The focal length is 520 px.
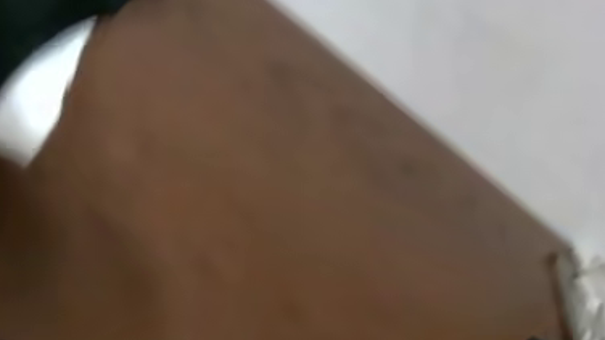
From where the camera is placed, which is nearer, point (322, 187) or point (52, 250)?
point (52, 250)

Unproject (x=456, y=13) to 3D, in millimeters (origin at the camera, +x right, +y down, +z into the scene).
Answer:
(173, -177, 608)

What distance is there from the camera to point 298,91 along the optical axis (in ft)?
1.81

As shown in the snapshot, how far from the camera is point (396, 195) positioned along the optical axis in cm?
59.7

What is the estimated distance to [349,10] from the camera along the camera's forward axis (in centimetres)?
61.3

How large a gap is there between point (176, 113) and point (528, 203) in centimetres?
66.1

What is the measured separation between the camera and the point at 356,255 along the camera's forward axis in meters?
0.50

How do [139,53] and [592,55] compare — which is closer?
[139,53]

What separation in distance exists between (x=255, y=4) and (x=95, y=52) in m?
0.23

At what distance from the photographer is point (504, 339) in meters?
0.63

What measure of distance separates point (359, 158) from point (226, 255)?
23.4cm

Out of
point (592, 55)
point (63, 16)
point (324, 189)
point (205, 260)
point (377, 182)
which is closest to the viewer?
point (63, 16)

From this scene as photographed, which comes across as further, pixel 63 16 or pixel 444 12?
pixel 444 12

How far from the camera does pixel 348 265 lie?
19.08 inches

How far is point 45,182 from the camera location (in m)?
0.31

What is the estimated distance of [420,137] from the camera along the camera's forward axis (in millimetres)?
703

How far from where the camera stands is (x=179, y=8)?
47.3 centimetres

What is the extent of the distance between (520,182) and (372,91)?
0.33 metres

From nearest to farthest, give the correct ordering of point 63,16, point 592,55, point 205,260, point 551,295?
point 63,16 → point 205,260 → point 592,55 → point 551,295

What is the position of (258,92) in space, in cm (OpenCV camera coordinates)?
(-4.3, -7.4, 50.1)

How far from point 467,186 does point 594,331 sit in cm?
28.5

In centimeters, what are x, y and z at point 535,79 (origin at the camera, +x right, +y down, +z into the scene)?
(29.1, -11.3, 67.7)

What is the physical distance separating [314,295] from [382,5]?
0.35 metres
